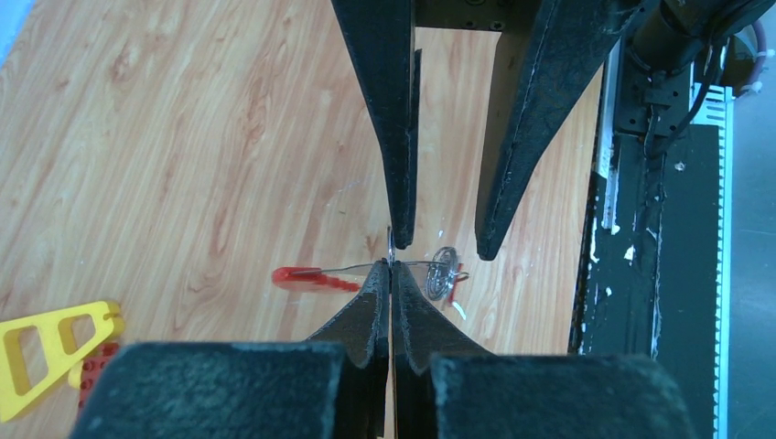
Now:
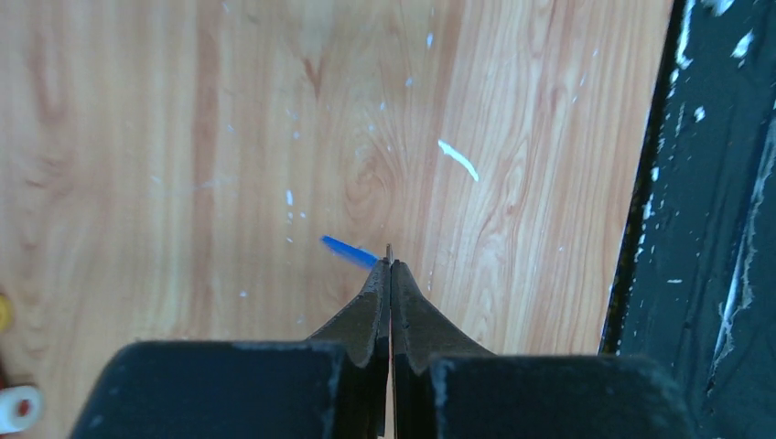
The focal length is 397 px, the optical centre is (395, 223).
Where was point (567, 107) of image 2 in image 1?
[523, 279]
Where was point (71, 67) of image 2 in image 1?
[236, 227]
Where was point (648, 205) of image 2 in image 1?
[581, 348]
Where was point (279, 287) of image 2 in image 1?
hidden
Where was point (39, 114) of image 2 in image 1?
[210, 250]
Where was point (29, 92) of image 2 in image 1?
[209, 238]
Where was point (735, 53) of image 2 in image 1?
[625, 257]
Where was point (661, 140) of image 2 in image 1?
[585, 305]
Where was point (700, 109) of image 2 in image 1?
[609, 288]
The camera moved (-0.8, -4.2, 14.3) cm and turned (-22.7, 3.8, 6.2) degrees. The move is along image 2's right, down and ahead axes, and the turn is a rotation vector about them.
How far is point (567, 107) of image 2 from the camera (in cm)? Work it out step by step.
Same point in image 1: (523, 279)
Lens distortion: small
Corrected for the turn = (523, 279) rotated by (22.7, -3.8, -6.2) degrees = (494, 107)
Disparity in x = 494 - 567 = -73 px
Pixels from centre = 494 - 395 = 99 px
Depth = (focal length * move right - pixels from centre * move ahead) / disparity = (397 * (-0.8) - 99 * 14.3) / (-73) = (-317.6 - 1415.7) / (-73) = -1733.3 / (-73) = 23.7 cm
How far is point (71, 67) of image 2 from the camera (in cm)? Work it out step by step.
Same point in image 1: (236, 227)
Lens distortion: small
Corrected for the turn = (236, 227) rotated by (22.7, -3.8, -6.2) degrees = (184, 81)
Disparity in x = 184 - 71 = 113 px
Pixels from centre = 184 - 395 = -211 px
Depth = (focal length * move right - pixels from centre * move ahead) / disparity = (397 * (-0.8) - (-211) * 14.3) / 113 = (-317.6 - (-3017.3)) / 113 = 2699.7 / 113 = 23.9 cm
